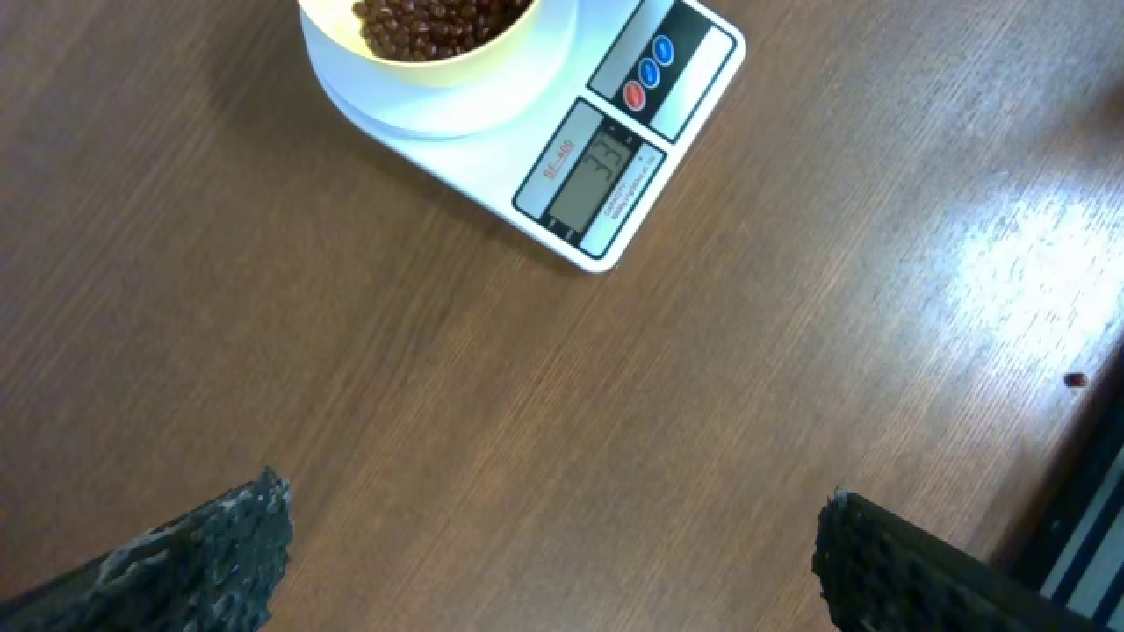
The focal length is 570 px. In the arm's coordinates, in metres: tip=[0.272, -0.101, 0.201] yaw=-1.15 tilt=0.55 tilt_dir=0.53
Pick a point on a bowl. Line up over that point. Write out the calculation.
Bowl: at (439, 72)
Where the gripper would land: (585, 417)
Error right in the picture ≈ -0.063 m
Error up in the picture ≈ 0.153 m
Picture right, in the arm's axes = (cos(yaw), sin(yaw)) = (cos(-1.15), sin(-1.15)) = (0.408, -0.913)
Picture up, in the arm's axes = (-sin(yaw), cos(yaw)) = (0.913, 0.408)
Move = error right * picture right + error up * picture up = -0.063 * (0.408, -0.913) + 0.153 * (0.913, 0.408) = (0.114, 0.120) m
New position = tip + move = (0.272, -0.101) + (0.114, 0.120) = (0.386, 0.019) m
Distance to move = sqrt(0.114^2 + 0.120^2) = 0.166 m
Lined up to begin with (within 0.02 m)? 0.166 >= 0.02, so no
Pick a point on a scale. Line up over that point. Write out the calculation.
Scale: at (555, 139)
Where the gripper would land: (585, 417)
Error right in the picture ≈ -0.016 m
Error up in the picture ≈ 0.143 m
Picture right, in the arm's axes = (cos(yaw), sin(yaw)) = (cos(-1.15), sin(-1.15)) = (0.408, -0.913)
Picture up, in the arm's axes = (-sin(yaw), cos(yaw)) = (0.913, 0.408)
Move = error right * picture right + error up * picture up = -0.016 * (0.408, -0.913) + 0.143 * (0.913, 0.408) = (0.124, 0.073) m
New position = tip + move = (0.272, -0.101) + (0.124, 0.073) = (0.396, -0.028) m
Distance to move = sqrt(0.124^2 + 0.073^2) = 0.144 m
Lined up to begin with (within 0.02 m)? 0.144 >= 0.02, so no
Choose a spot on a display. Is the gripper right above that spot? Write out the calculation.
Display: at (606, 157)
Where the gripper would land: (585, 417)
Error right in the picture ≈ 0.010 m
Error up in the picture ≈ 0.135 m
Picture right, in the arm's axes = (cos(yaw), sin(yaw)) = (cos(-1.15), sin(-1.15)) = (0.408, -0.913)
Picture up, in the arm's axes = (-sin(yaw), cos(yaw)) = (0.913, 0.408)
Move = error right * picture right + error up * picture up = 0.010 * (0.408, -0.913) + 0.135 * (0.913, 0.408) = (0.127, 0.046) m
New position = tip + move = (0.272, -0.101) + (0.127, 0.046) = (0.399, -0.055) m
Distance to move = sqrt(0.127^2 + 0.046^2) = 0.135 m
Lined up (within 0.02 m)? 0.135 >= 0.02, so no
